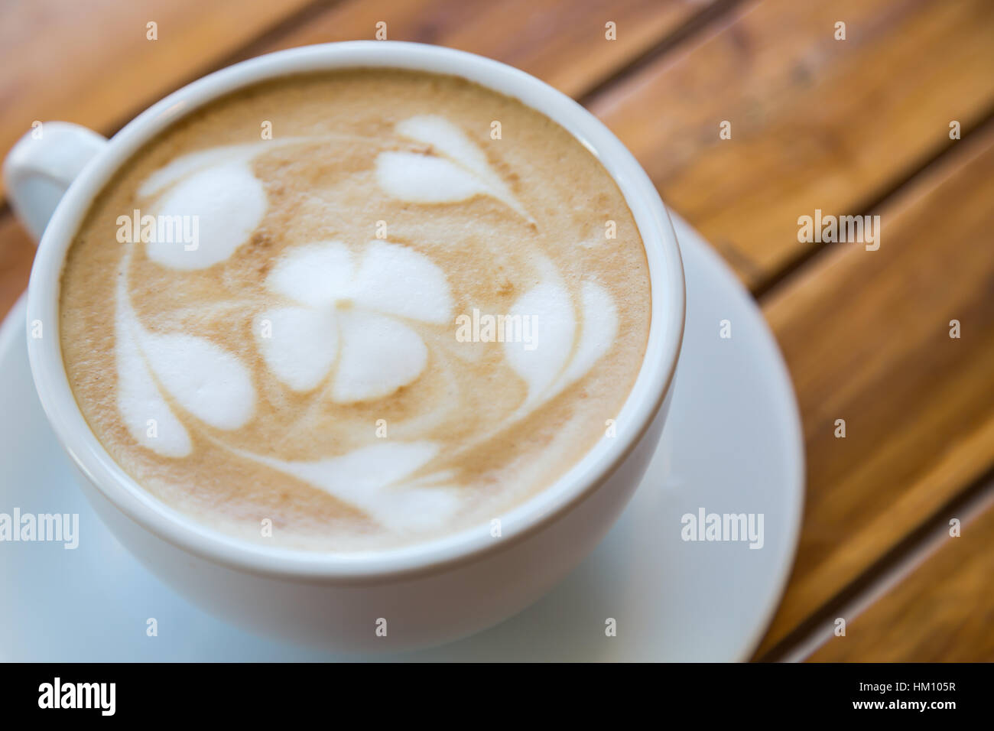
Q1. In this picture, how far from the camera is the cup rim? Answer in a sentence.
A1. That's 22.6 centimeters.

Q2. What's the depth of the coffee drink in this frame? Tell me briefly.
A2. 25.1 centimeters, roughly.

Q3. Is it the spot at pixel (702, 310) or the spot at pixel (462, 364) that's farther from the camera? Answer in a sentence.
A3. The farther one is the spot at pixel (702, 310).

